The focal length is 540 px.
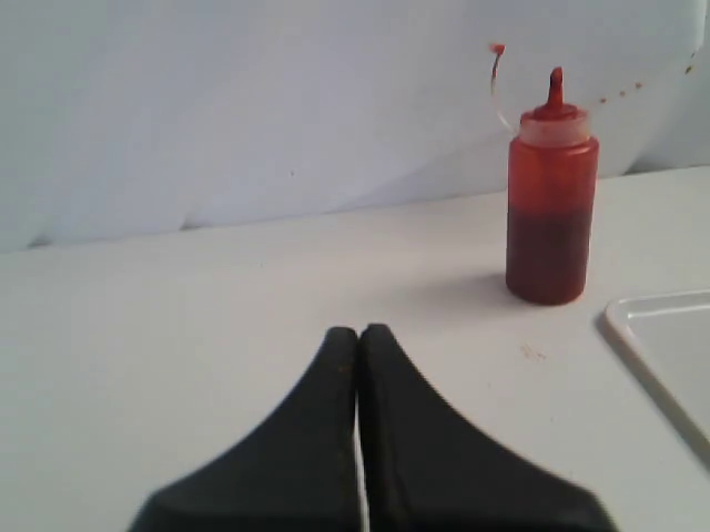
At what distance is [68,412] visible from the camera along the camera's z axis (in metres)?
0.43

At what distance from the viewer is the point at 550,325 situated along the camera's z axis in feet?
1.53

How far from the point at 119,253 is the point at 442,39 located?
45.2 centimetres

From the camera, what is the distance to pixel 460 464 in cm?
6.6

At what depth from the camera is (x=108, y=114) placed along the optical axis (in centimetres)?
61.0

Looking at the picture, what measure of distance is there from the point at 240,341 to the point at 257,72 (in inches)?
11.81

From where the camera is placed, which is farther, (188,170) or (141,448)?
(188,170)

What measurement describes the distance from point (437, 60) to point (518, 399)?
39.2 centimetres

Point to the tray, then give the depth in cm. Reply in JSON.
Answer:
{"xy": [655, 321], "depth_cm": 45.5}

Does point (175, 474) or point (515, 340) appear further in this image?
point (515, 340)

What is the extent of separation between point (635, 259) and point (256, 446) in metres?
0.56

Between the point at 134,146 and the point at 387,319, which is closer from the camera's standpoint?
the point at 387,319

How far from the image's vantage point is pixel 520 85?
0.65 m

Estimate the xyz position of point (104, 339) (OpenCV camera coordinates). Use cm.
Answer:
(-22.9, 9.1, 50.8)

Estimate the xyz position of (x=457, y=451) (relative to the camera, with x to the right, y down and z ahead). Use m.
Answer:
(0.013, 0.027, 0.070)

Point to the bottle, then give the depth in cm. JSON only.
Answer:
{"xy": [551, 204], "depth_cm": 44.9}

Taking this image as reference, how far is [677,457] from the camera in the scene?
34.1cm

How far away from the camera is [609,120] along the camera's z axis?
0.70 m

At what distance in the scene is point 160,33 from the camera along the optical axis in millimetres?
572
